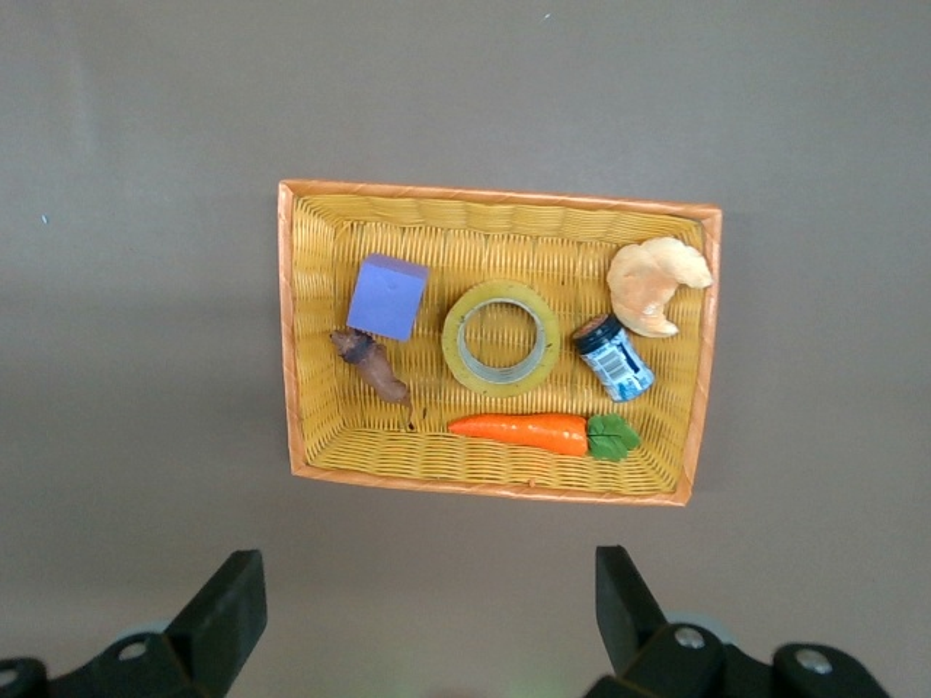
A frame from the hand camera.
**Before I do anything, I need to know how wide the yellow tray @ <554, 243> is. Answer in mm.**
Approximately 399 mm

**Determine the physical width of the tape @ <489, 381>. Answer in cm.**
Approximately 11.1 cm

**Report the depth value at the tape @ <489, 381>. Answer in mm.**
Approximately 549 mm

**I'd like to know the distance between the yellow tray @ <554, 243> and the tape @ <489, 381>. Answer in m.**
Approximately 0.151 m

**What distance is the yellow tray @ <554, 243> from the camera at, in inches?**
Approximately 21.9 in

